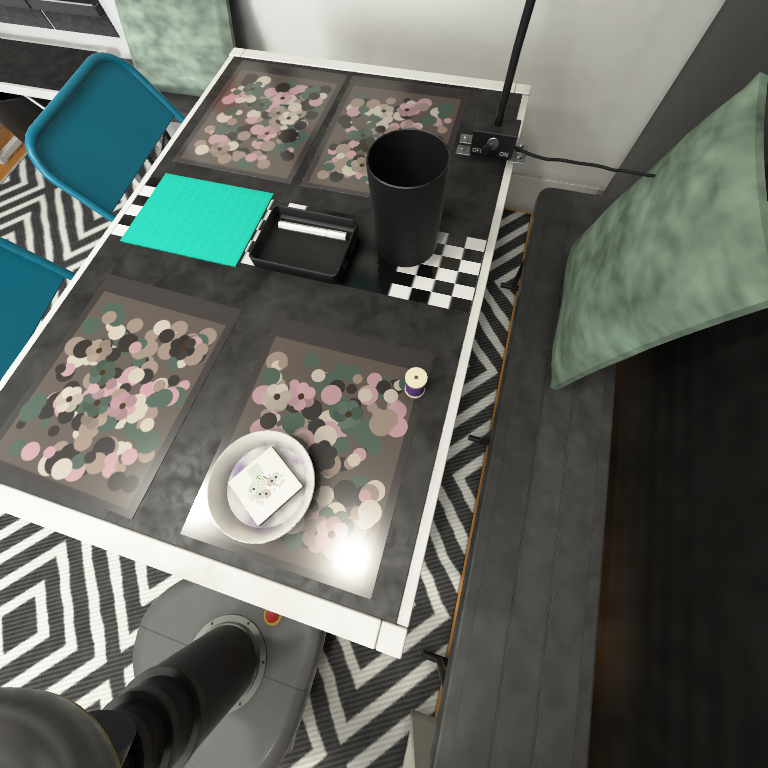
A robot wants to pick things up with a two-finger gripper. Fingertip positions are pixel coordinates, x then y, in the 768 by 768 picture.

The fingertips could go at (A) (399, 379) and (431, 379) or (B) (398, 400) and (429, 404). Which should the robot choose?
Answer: A

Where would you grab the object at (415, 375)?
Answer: [[398, 382], [432, 387]]

